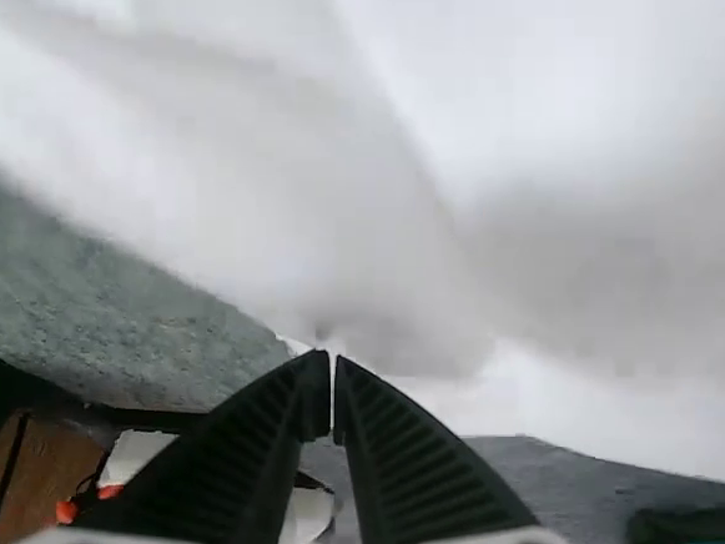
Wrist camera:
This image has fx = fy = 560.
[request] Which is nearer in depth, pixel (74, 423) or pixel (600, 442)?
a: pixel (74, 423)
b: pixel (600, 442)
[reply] b
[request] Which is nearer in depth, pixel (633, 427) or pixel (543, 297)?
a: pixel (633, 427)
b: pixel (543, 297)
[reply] b
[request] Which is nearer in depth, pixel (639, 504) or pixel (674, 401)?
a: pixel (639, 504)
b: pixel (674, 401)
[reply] b
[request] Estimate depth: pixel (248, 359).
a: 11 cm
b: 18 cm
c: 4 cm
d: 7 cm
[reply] b
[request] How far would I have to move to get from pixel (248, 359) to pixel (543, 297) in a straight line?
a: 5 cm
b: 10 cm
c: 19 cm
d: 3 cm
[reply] b
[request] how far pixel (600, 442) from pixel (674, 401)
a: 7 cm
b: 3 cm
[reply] b
